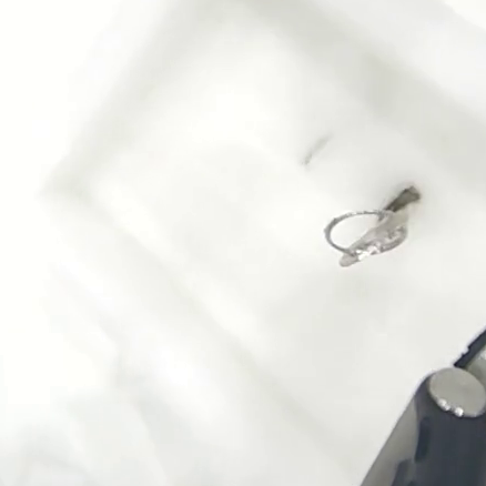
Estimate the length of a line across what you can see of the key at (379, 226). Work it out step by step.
Physical size ≈ 3.0 cm
Opposite edges: (331, 247), (408, 214)
Size in the image = √((408 - 331)² + (247 - 214)²) = 84 px
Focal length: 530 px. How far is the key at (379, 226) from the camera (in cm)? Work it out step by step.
Depth = focal length × physical size / size in the image = 530 × 3.0 / 84 = 18.9 cm
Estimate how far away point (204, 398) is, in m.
0.245
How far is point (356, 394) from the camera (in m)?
0.213
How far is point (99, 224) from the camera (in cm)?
23.9
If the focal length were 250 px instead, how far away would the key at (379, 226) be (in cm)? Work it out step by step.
Depth = focal length × physical size / size in the image = 250 × 3.0 / 84 = 8.9 cm
